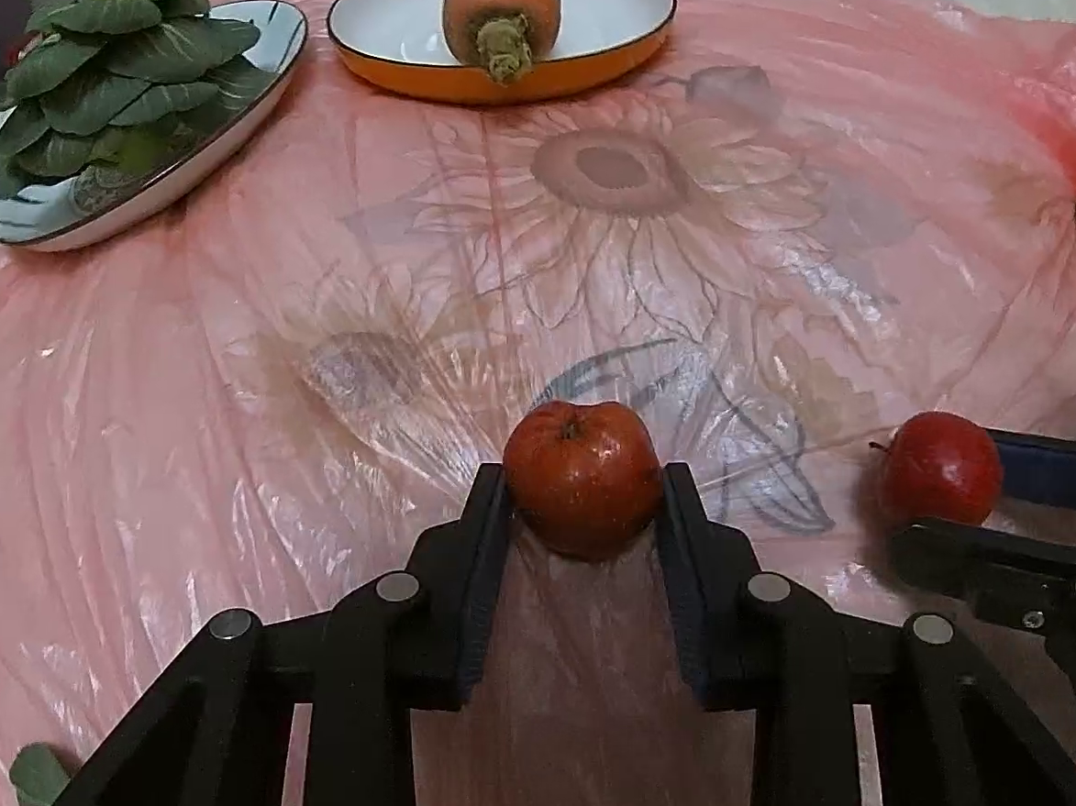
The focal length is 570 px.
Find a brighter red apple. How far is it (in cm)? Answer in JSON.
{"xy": [938, 467], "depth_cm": 10.3}
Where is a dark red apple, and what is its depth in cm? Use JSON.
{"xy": [582, 492], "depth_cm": 10.0}
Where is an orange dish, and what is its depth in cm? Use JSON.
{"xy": [393, 66], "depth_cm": 19.4}
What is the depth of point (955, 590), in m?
0.094
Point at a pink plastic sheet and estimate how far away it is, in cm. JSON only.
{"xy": [208, 378], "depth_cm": 12.9}
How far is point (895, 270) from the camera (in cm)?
16.6
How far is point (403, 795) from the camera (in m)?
0.044
